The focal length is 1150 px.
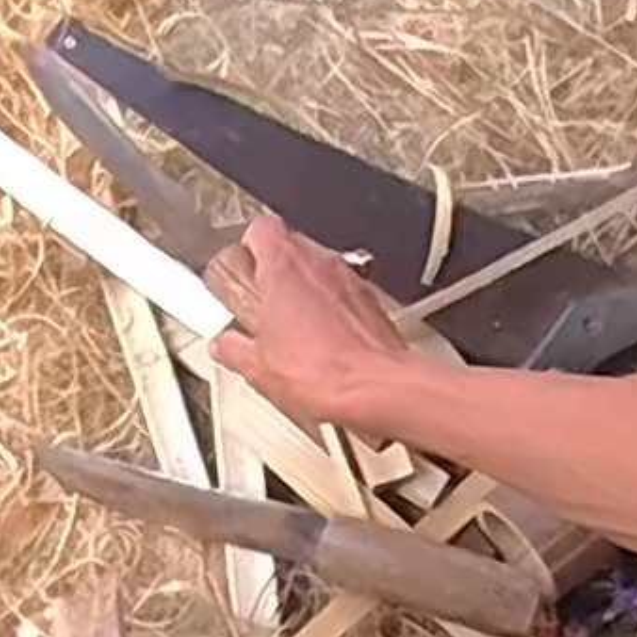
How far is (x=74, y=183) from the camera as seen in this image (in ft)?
2.39

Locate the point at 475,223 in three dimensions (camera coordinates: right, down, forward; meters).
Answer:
(0.095, -0.057, 0.711)

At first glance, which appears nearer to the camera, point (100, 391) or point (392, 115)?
point (100, 391)

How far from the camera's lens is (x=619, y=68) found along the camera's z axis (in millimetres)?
783

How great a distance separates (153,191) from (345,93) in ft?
0.67

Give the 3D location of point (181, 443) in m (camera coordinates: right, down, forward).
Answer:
(-0.082, 0.075, 0.682)

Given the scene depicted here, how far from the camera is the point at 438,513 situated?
663 millimetres

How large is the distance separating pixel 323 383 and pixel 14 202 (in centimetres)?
29.8

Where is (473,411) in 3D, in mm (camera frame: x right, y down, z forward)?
(60, 37, 456)

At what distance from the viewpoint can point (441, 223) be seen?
2.320 ft

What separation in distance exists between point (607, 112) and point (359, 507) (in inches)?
12.51

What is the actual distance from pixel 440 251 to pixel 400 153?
0.11 meters

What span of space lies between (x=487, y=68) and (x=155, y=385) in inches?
12.24

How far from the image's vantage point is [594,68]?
0.79 m

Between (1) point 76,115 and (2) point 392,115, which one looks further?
(2) point 392,115

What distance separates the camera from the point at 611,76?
30.77 inches

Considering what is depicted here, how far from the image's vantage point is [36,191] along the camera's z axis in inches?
28.35

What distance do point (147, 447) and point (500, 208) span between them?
0.27m

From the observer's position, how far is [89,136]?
632mm

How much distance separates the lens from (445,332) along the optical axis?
703 mm
